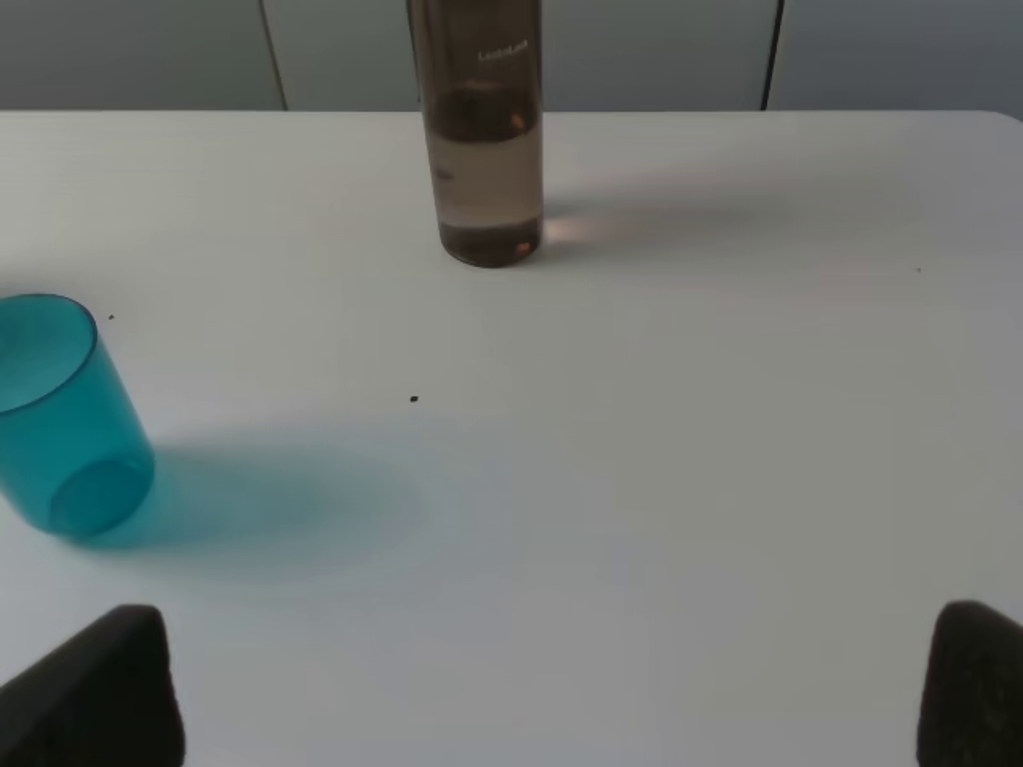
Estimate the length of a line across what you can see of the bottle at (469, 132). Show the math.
Physical size ~ 6.1 cm
Endpoints: (427, 133), (540, 132)
Apparent size = sqrt((540 - 427)**2 + (133 - 132)**2) = 113 px
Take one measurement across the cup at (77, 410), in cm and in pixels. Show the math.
Physical size ~ 10.3 cm
Endpoints: (77, 304), (77, 537)
Apparent size = 537 - 304 = 233 px
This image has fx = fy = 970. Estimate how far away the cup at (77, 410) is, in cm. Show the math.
Depth = focal length * physical size / apparent size = 970 * 10.3 / 233 = 42.9 cm
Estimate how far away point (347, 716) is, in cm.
37.6
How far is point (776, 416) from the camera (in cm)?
47.4
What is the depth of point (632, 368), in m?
0.497
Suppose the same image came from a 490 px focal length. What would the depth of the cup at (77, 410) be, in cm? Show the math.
Depth = focal length * physical size / apparent size = 490 * 10.3 / 233 = 21.7 cm
